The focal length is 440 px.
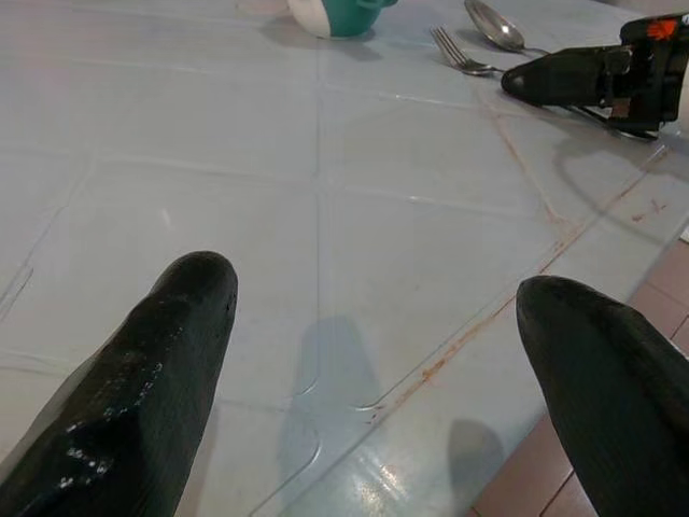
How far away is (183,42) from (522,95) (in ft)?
0.783

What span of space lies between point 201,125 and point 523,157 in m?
0.177

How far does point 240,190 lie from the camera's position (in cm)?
20.1

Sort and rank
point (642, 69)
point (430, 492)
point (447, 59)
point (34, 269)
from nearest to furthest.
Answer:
1. point (430, 492)
2. point (34, 269)
3. point (642, 69)
4. point (447, 59)

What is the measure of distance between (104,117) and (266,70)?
10.6 cm

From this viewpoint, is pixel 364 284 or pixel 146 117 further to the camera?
pixel 146 117

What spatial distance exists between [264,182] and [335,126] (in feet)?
0.213

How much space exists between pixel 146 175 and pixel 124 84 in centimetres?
9.9

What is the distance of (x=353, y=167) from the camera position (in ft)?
0.723

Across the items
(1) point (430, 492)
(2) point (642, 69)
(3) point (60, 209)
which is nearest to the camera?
(1) point (430, 492)

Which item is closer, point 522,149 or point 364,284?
point 364,284

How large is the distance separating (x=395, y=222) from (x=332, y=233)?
1.17 inches

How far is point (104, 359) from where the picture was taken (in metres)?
0.062

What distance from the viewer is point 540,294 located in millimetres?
93

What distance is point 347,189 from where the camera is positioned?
208 millimetres

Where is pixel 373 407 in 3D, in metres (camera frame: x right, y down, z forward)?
(0.007, 0.045, 0.134)

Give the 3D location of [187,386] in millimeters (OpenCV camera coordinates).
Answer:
(-26, 21, 71)

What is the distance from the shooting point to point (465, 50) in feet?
1.139

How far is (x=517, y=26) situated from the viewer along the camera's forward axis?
401 mm

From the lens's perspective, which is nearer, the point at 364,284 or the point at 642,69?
the point at 364,284

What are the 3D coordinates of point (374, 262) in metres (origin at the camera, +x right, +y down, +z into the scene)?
(0.010, 0.001, 0.176)

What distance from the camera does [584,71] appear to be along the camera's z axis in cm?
25.1

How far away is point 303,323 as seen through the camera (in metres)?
0.153
